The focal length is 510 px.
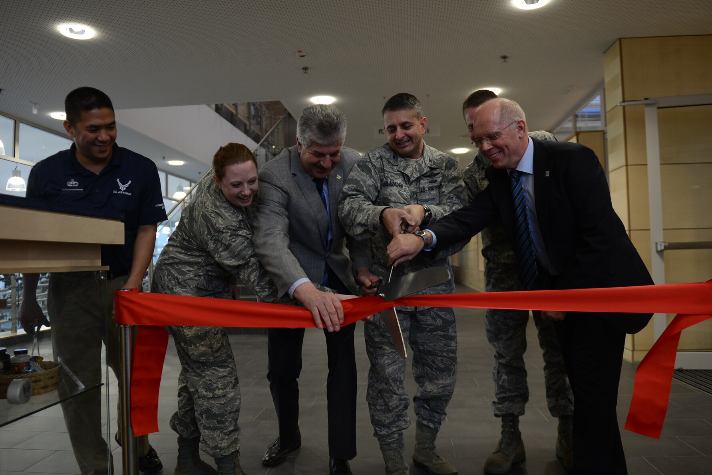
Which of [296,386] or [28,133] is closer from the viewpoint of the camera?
[296,386]

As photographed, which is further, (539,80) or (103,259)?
(539,80)

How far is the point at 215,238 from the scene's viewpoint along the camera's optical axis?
2107 mm

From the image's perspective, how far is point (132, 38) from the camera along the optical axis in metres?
4.96

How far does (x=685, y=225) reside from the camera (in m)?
4.66

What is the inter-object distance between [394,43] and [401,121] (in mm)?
3240

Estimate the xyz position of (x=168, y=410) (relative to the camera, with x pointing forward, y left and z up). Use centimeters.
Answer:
(355, 132, -121)

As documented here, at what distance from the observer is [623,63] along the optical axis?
5.01 metres

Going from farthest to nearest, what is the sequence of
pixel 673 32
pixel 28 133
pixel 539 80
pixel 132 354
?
pixel 28 133, pixel 539 80, pixel 673 32, pixel 132 354

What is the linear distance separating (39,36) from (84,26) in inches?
23.3

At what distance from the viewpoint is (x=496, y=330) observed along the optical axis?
255 centimetres

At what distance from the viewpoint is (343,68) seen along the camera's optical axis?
5939mm

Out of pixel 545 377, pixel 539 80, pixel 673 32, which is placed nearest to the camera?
pixel 545 377

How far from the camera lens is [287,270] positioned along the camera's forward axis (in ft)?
6.61

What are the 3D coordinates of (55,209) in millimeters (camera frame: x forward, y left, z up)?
(1625, 961, 90)

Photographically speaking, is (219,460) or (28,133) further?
(28,133)

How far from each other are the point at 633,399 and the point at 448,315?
782 mm

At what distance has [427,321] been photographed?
2.26 m

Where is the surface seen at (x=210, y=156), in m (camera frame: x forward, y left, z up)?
(12.15, 3.46, 1.94)

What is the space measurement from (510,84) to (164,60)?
420 centimetres

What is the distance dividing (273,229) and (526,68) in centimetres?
491

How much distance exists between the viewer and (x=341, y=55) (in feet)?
18.1

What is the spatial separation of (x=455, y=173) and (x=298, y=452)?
169 cm
